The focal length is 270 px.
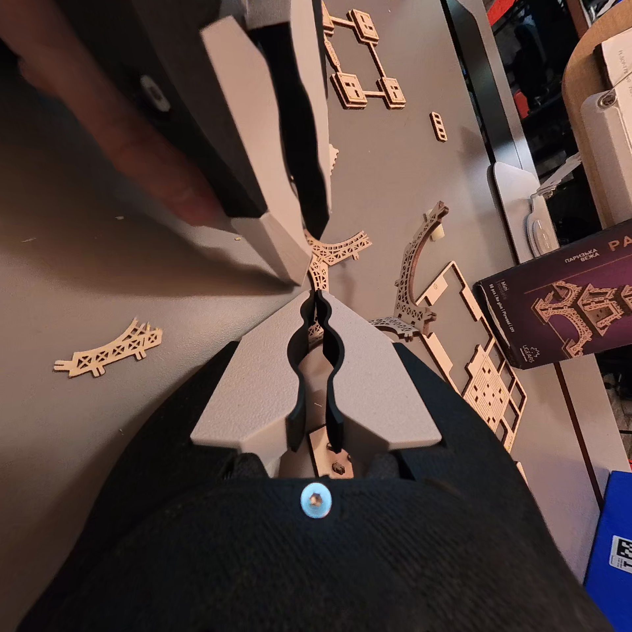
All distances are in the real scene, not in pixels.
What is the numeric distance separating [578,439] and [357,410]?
16.92 inches

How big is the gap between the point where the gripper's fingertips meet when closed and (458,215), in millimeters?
205

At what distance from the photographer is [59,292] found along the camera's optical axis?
3.80 inches

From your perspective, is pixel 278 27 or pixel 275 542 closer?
pixel 275 542

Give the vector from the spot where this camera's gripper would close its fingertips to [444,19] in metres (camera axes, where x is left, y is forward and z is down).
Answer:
(-0.165, 0.188, -0.367)

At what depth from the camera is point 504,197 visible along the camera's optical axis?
13.08 inches

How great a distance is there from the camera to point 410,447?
63 mm

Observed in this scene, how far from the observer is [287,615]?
0.123 ft

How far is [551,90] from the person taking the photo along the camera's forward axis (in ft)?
5.23

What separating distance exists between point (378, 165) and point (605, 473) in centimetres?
50.2

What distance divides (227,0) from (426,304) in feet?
0.64

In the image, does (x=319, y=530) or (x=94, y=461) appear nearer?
(x=319, y=530)

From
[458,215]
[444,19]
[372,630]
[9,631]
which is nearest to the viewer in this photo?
[372,630]

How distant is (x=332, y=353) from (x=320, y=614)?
7.2 centimetres

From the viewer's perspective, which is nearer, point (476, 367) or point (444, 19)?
point (476, 367)

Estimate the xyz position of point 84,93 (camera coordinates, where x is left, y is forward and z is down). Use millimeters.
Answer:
(56, 64, -53)

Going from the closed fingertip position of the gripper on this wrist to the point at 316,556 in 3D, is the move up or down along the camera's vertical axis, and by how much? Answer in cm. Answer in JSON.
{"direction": "down", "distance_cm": 5.3}

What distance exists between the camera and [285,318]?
0.11 m

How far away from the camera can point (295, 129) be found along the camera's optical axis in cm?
11.0

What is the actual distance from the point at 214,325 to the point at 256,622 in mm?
103

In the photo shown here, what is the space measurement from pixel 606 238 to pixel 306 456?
283mm

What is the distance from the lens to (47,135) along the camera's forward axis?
0.10m

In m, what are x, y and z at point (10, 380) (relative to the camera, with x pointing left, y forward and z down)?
(0.099, 0.086, 0.021)

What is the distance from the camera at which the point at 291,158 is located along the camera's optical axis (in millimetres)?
120

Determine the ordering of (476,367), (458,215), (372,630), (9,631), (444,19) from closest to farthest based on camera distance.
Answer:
1. (372,630)
2. (9,631)
3. (476,367)
4. (458,215)
5. (444,19)

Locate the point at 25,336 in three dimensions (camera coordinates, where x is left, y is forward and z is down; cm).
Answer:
(9.9, 9.0, 0.7)

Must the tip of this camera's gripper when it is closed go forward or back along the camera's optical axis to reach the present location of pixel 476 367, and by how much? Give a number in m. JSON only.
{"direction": "forward", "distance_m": 0.079}
